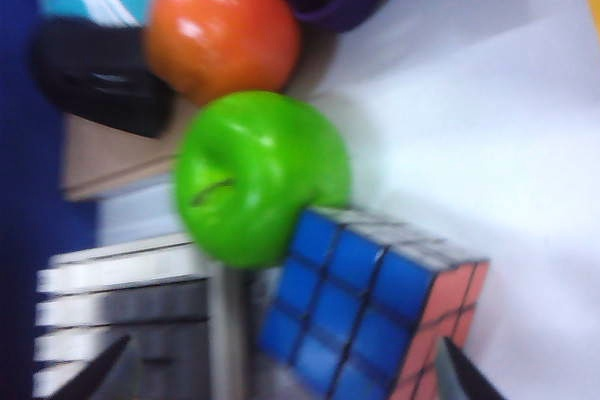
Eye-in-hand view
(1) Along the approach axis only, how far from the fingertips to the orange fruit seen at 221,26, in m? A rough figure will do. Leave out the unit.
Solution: 0.14
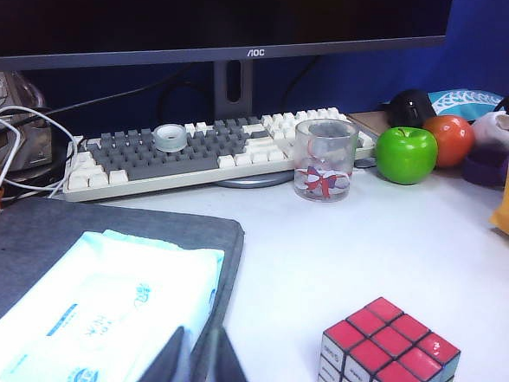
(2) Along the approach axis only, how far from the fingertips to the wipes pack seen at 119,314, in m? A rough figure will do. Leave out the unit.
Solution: 0.11
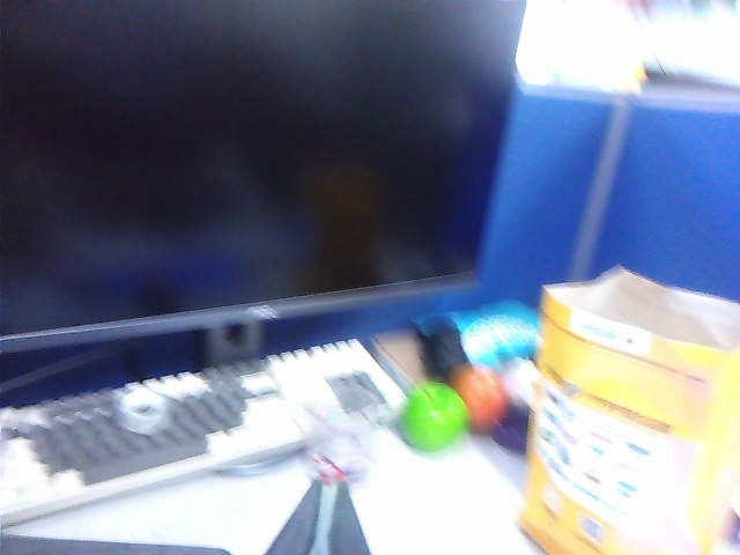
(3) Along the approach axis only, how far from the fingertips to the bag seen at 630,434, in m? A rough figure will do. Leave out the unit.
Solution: 0.23
